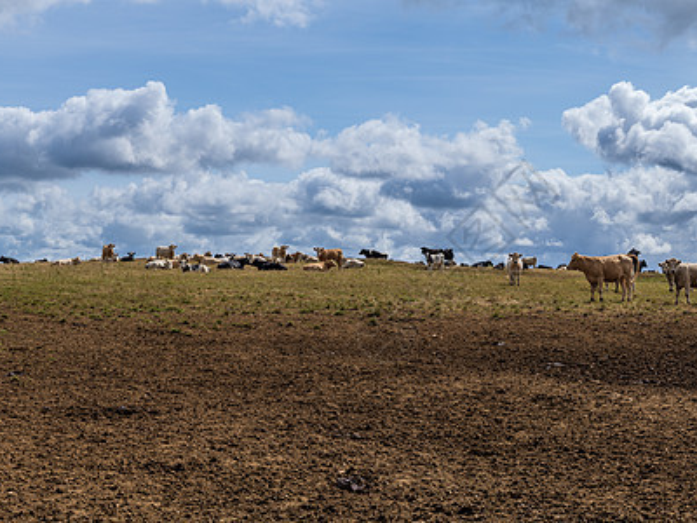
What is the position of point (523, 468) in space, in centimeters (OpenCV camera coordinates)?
(237, 280, 1192)

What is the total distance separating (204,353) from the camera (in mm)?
21550

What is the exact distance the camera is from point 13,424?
1497 centimetres

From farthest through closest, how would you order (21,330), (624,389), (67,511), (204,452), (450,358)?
(21,330) → (450,358) → (624,389) → (204,452) → (67,511)

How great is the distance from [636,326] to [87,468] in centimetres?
1629

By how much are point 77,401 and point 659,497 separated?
1052cm

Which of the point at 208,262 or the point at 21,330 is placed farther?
the point at 208,262

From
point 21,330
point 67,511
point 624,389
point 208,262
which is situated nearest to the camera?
point 67,511

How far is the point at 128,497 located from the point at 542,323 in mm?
16321

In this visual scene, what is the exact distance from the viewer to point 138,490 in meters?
11.4

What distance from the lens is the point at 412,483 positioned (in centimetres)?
1138

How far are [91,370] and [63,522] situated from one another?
9.35 metres

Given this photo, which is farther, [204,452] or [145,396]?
[145,396]

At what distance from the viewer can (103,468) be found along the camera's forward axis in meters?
12.4

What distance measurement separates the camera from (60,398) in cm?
1688

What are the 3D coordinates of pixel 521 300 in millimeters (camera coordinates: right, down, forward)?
(6600, 1501, 33571)

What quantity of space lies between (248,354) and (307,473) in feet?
31.1

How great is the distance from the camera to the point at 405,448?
42.7ft

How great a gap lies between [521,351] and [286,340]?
614 cm

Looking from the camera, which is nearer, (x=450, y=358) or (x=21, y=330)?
(x=450, y=358)

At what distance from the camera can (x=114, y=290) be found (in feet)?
125

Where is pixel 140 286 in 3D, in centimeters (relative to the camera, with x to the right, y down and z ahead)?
(-898, 111, 4039)

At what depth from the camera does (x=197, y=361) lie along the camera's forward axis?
20.4 m
